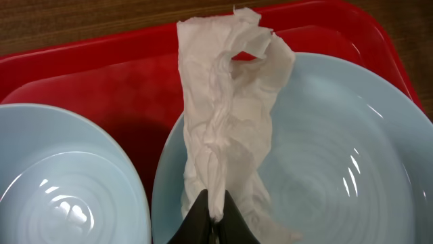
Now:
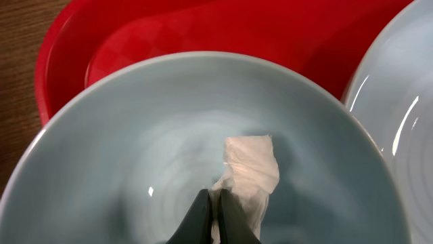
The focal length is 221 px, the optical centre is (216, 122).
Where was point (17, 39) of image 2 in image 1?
out of view
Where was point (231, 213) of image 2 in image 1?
on the gripper
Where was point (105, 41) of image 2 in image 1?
[10, 97]
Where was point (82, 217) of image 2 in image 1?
out of view
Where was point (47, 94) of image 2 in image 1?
out of view
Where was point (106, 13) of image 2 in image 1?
[11, 77]
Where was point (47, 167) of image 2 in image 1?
out of view
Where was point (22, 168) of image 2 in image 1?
out of view
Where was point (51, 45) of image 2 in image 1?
out of view
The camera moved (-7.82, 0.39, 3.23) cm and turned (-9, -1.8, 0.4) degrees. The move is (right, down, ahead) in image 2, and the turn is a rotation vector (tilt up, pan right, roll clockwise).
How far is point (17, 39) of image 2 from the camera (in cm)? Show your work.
Match in image 1: out of view, so can't triangulate
Depth by eye ≈ 11.9 cm
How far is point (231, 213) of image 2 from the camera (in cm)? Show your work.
Match in image 1: it moves with the camera, so can't triangulate
Depth by eye ≈ 7.0 cm
